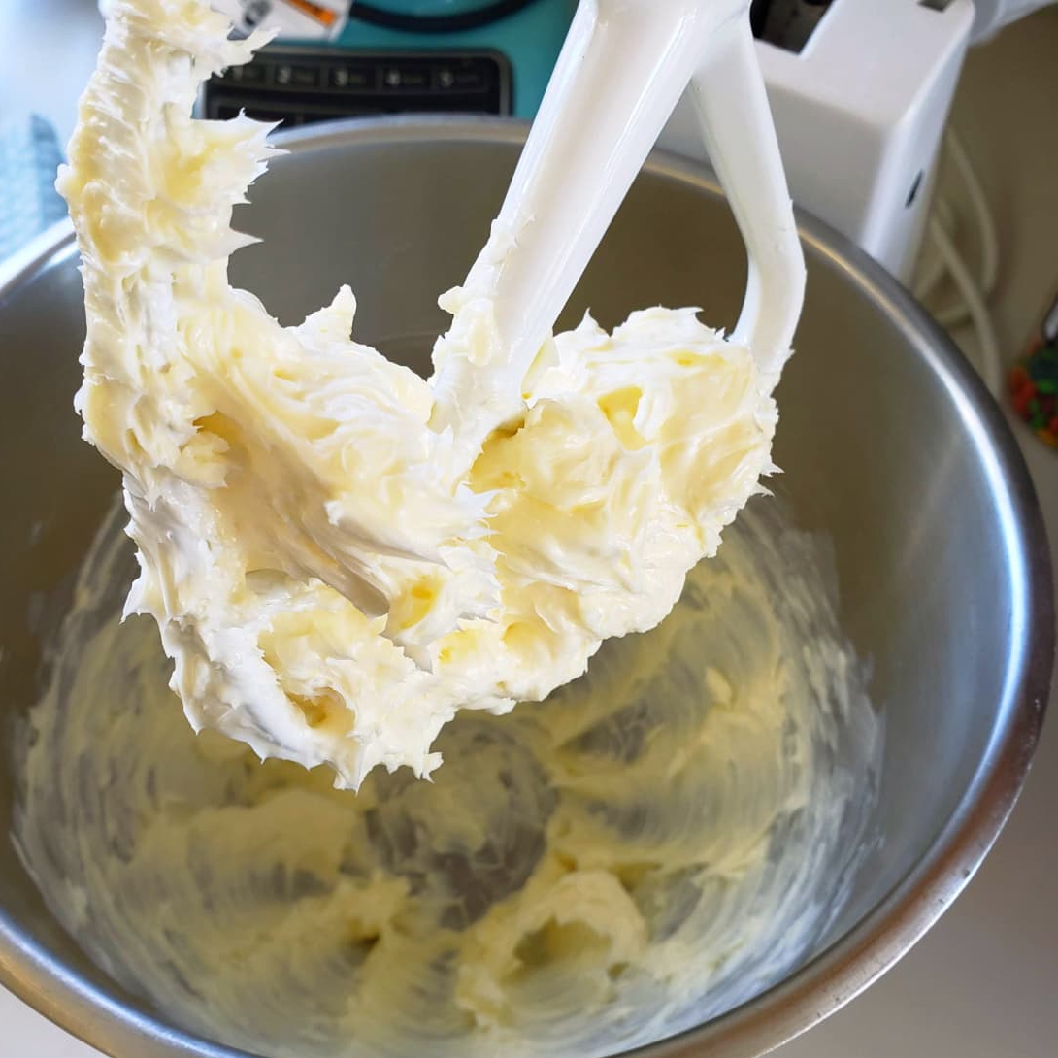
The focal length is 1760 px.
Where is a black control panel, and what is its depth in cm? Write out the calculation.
Position in the image: (358, 85)
Edge pixels: (202, 92), (510, 81)
Size in the image = sqrt((510 - 202)^2 + (92 - 81)^2) = 308 px
True size ≈ 9.5 cm
Distance = focal length * true size / size in the image = 1760 * 9.5 / 308 = 54.3 cm
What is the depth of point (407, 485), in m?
0.35
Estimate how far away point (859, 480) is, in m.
0.48
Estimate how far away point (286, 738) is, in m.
0.40
